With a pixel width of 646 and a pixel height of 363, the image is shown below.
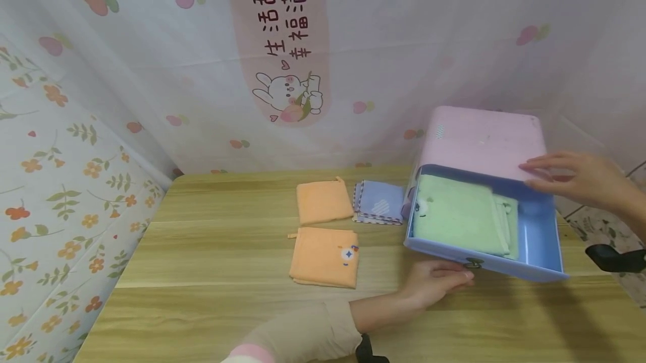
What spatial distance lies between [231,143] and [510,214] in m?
0.606

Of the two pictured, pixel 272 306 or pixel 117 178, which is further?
pixel 117 178

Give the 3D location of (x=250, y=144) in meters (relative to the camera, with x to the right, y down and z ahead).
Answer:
(-0.179, -0.107, 0.613)

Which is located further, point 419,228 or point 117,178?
point 117,178

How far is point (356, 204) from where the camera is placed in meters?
0.592

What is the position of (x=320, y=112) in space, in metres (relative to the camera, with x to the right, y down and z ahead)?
(0.002, -0.180, 0.551)

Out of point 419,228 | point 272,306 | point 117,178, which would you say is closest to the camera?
point 419,228

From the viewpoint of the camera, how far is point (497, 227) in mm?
358

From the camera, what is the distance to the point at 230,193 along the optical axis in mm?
653

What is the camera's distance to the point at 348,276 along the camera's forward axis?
47.9cm

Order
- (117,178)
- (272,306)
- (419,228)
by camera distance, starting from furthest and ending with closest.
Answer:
1. (117,178)
2. (272,306)
3. (419,228)

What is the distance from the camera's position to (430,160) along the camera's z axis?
1.374 feet

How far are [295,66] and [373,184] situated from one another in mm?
357

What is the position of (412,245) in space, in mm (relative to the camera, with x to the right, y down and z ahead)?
(148, 112, 377)

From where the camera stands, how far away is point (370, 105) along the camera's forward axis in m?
0.539

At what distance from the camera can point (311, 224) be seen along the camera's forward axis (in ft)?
1.867

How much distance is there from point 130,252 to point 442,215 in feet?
2.193

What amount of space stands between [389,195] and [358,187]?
84 millimetres

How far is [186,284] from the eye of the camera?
48.2cm

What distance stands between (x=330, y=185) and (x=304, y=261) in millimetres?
238

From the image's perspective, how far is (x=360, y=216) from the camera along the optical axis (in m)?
0.577

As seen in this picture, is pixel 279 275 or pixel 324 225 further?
pixel 324 225

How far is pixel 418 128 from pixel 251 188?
1.565 feet
